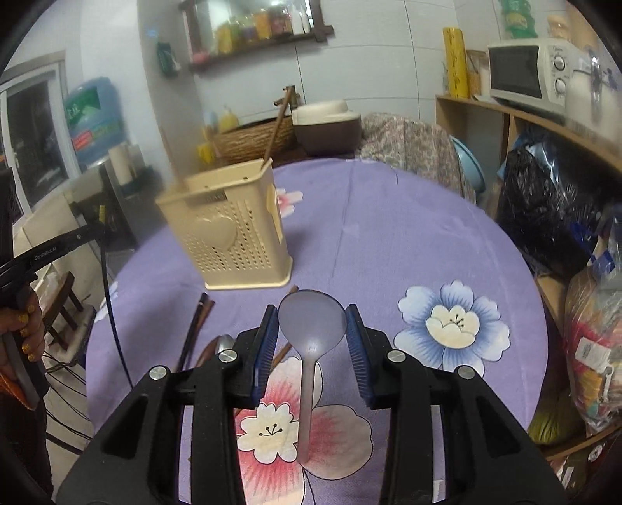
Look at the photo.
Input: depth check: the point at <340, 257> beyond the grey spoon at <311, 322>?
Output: yep
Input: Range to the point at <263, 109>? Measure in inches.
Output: 43.1 inches
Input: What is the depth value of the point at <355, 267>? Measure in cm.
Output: 32.5 centimeters
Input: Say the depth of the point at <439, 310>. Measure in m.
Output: 0.243 meters
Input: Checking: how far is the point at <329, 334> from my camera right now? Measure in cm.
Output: 11.8 centimeters
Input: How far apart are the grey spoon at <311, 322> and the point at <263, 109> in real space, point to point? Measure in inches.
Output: 50.3 inches
